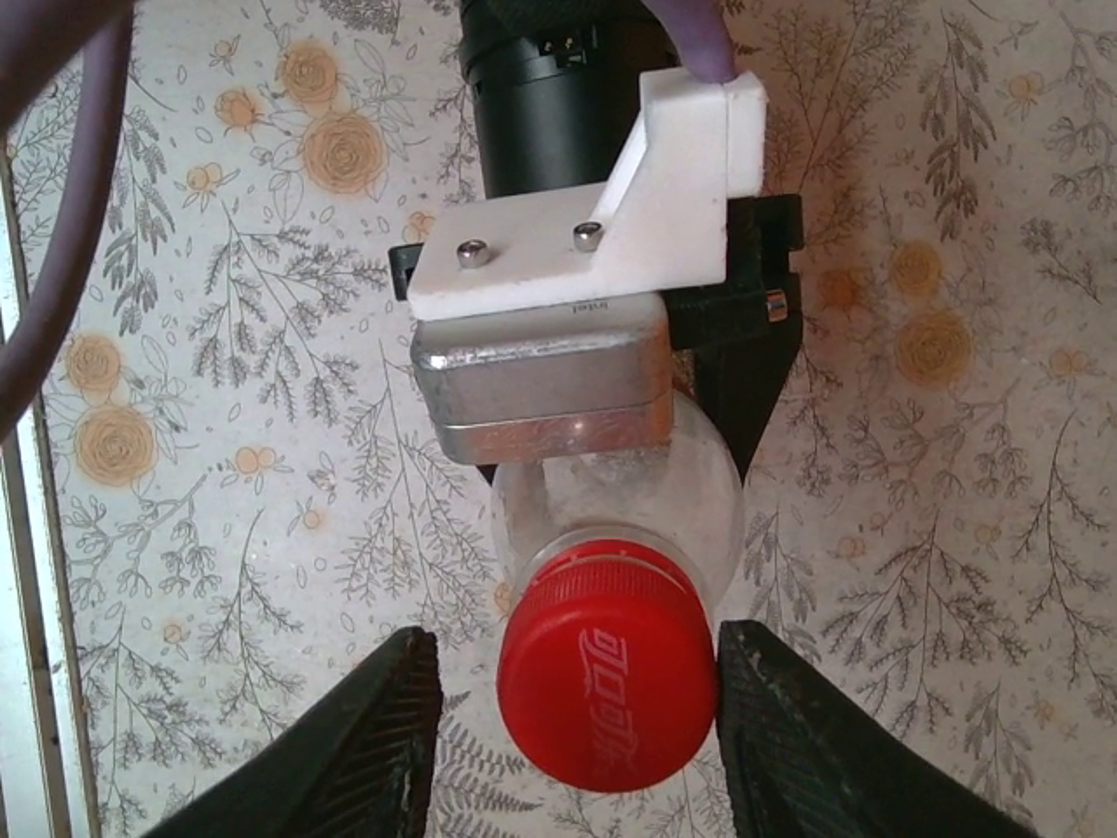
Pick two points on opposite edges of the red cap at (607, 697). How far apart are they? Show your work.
Physical size ≈ 3.5 cm
Endpoints: (607, 542), (607, 791)
Size in the image = 791 - 542 = 249 px
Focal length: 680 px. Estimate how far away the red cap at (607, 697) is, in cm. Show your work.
Depth = focal length * physical size / size in the image = 680 * 3.5 / 249 = 9.6 cm
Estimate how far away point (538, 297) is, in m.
0.109
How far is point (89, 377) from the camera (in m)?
0.329
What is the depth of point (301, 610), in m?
0.333
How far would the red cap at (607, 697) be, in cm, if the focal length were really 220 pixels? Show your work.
Depth = focal length * physical size / size in the image = 220 * 3.5 / 249 = 3.1 cm
